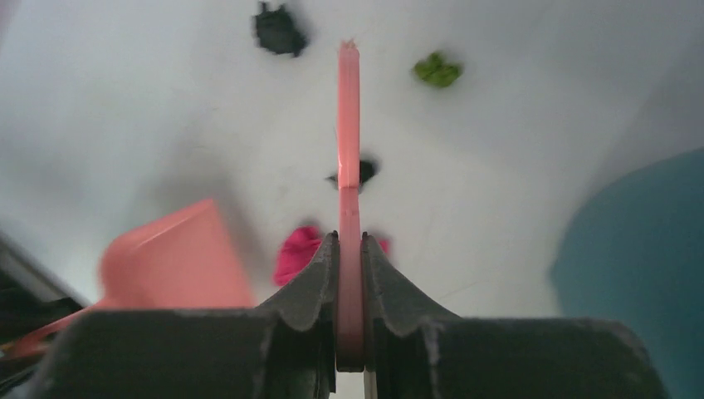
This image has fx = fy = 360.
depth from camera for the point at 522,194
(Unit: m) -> 0.352m
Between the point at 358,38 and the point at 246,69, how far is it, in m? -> 0.138m
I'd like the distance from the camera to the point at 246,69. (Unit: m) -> 0.425m
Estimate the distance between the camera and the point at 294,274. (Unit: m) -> 0.380m
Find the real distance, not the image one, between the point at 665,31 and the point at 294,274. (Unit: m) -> 0.425m
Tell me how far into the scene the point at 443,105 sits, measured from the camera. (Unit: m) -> 0.371m
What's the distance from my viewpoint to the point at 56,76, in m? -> 0.492m
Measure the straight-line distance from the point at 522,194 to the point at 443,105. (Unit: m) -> 0.120m
